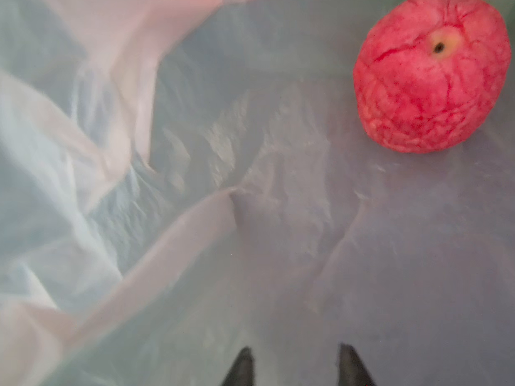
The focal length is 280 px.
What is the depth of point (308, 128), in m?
0.204
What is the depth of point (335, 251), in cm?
17.0
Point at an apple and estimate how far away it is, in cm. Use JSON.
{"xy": [432, 72], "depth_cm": 13.0}
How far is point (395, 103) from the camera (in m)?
0.141
